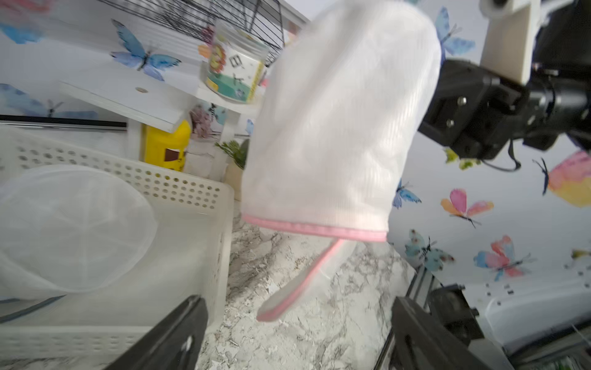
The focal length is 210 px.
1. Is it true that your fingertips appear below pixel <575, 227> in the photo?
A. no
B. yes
B
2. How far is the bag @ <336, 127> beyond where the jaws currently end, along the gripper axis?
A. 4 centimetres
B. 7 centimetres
B
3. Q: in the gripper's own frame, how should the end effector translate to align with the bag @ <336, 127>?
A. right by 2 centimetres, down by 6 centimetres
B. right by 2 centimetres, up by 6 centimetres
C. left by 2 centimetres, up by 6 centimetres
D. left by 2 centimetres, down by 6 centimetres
B
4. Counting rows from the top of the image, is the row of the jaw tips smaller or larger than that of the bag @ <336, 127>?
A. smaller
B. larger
B
